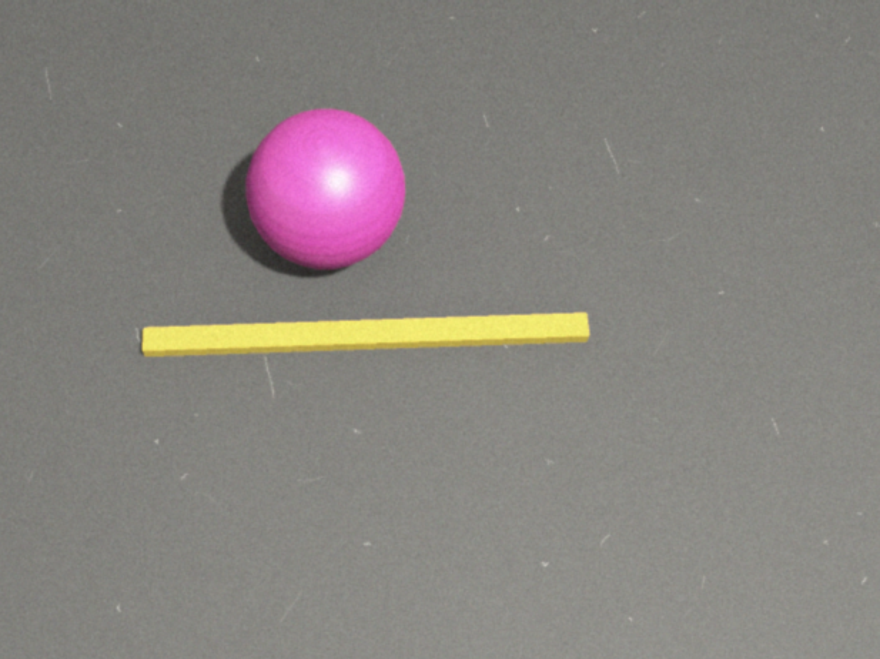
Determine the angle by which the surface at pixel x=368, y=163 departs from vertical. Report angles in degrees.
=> 54°
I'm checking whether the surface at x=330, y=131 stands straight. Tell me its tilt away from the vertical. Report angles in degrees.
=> 78°
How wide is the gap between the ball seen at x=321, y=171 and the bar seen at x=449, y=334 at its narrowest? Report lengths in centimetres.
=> 1.9 cm
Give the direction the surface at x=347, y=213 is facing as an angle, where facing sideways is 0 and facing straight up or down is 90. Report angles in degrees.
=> 38°
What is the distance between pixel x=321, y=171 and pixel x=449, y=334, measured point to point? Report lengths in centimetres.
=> 7.6 cm
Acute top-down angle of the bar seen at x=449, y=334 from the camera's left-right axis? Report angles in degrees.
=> 4°
